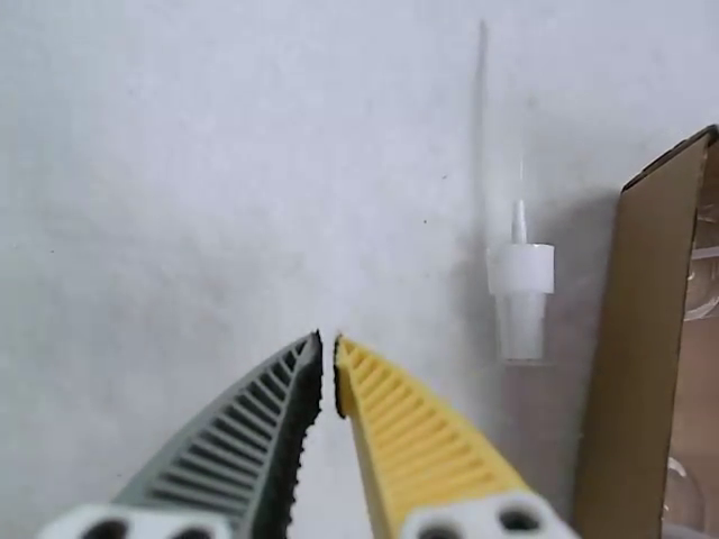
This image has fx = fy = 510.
What's the depth of the spot at pixel <475, 485> in this frame?
~8.6 centimetres.
From where this photo was taken, how far away is the spot at pixel <316, 135>?
~23.3 centimetres.
How far into the scene is the spot at pixel <548, 234>, counting from the camera?
~22.5 centimetres.
